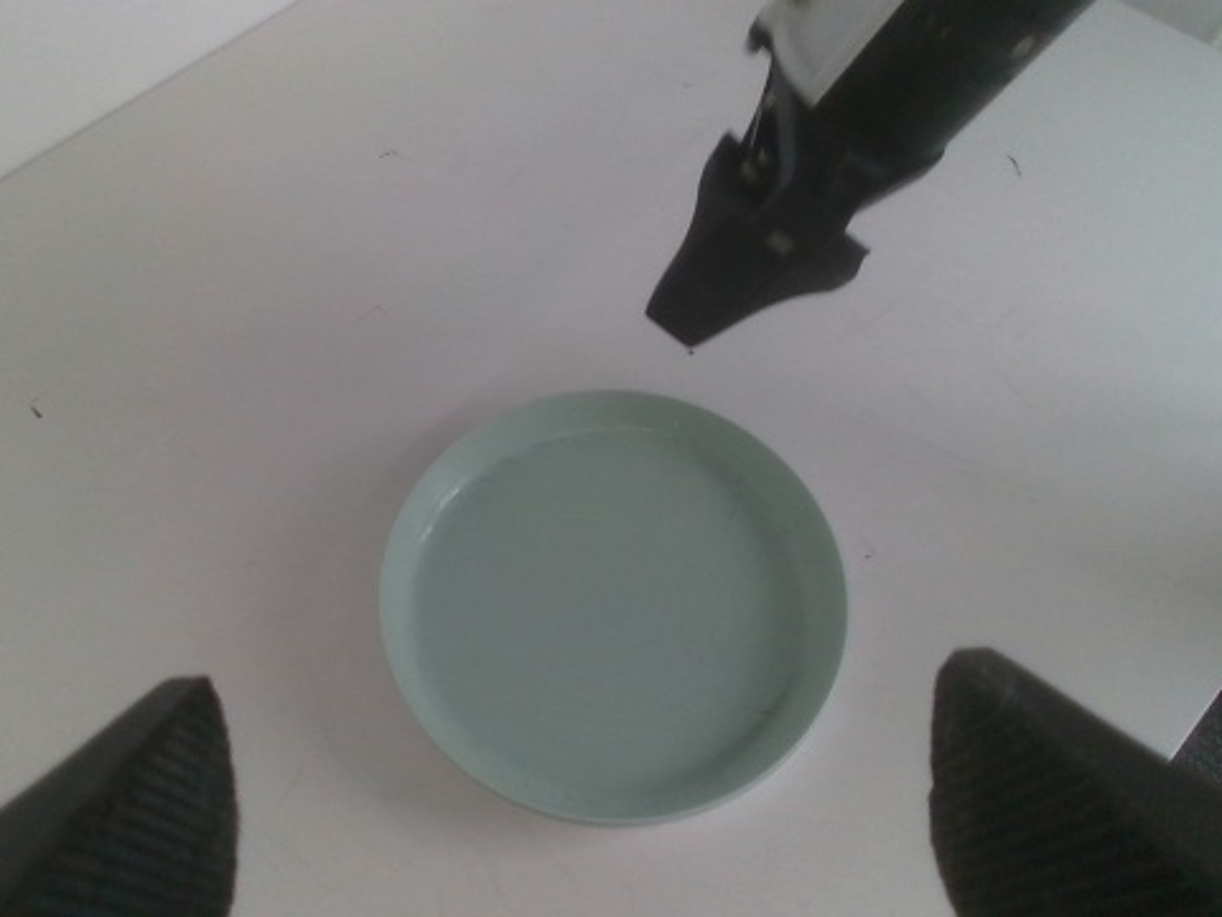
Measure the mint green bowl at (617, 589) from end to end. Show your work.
Real size ~ 18.6 cm
Opposite edges: (383, 608), (843, 608)
Apparent size = 843 - 383 = 460 px
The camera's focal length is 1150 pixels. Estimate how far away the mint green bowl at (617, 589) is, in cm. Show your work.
Distance from the camera = focal length * real size / apparent size = 1150 * 18.6 / 460 = 46.5 cm
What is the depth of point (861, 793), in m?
0.45
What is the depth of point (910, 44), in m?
0.29
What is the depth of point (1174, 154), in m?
0.65
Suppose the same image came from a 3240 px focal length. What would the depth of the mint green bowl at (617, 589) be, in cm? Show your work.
Distance from the camera = focal length * real size / apparent size = 3240 * 18.6 / 460 = 131.0 cm
